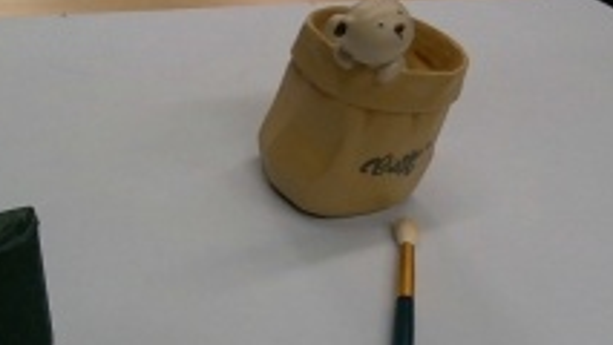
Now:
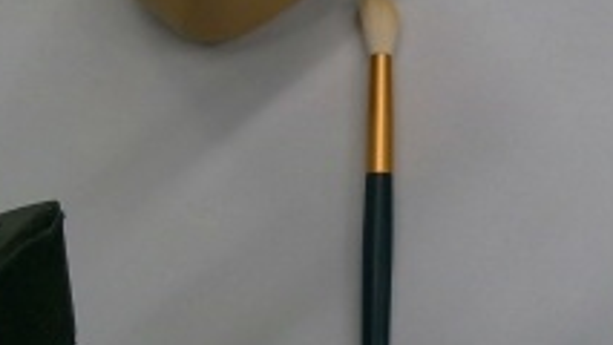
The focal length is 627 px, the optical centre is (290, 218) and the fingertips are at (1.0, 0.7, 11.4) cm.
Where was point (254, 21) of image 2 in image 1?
[343, 209]
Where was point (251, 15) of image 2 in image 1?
[346, 199]
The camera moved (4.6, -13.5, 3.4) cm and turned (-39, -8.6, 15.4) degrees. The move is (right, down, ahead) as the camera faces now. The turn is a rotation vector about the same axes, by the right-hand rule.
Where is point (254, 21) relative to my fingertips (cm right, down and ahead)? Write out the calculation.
In image 1: (343, 209)
Lens distortion: small
Without the rotation = (343, 209) rotated by (39, 8.6, -15.4) degrees = (396, -345)
Shift in y = -345 - 21 = -366 px
Pixels from centre = -345 - 218 = -563 px
Depth = (focal length * move down - pixels from centre * move ahead) / shift = (627 * (-13.5) - (-563) * 3.4) / (-366) = (-8464.5 - (-1914.2)) / (-366) = -6550.3 / (-366) = 17.9 cm
Right of the camera = (x - centre x) * depth / focal length = (254 - 290) * 17.9 / 627 = -1.0 cm
Down from the camera = (y - centre y) * depth / focal length = (21 - 218) * 17.9 / 627 = -5.6 cm
From the fingertips = (right, down, depth) - fingertips = (-1.0, -5.6, 17.9) - (1.0, 0.7, 11.4) = (-2.0, -6.3, 6.5) cm
Between the fingers? no
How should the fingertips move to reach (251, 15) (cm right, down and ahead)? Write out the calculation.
In image 1: (346, 199)
Lens distortion: small
Without the rotation = (346, 199) rotated by (39, 8.6, -15.4) degrees = (398, -365)
Shift in y = -365 - 15 = -380 px
Pixels from centre = -365 - 218 = -583 px
Depth = (focal length * move down - pixels from centre * move ahead) / shift = (627 * (-13.5) - (-583) * 3.4) / (-380) = (-8464.5 - (-1982.2)) / (-380) = -6482.3 / (-380) = 17.1 cm
Right of the camera = (x - centre x) * depth / focal length = (251 - 290) * 17.1 / 627 = -1.1 cm
Down from the camera = (y - centre y) * depth / focal length = (15 - 218) * 17.1 / 627 = -5.5 cm
From the fingertips = (right, down, depth) - fingertips = (-1.1, -5.5, 17.1) - (1.0, 0.7, 11.4) = (-2.1, -6.2, 5.7) cm
Between the fingers? no
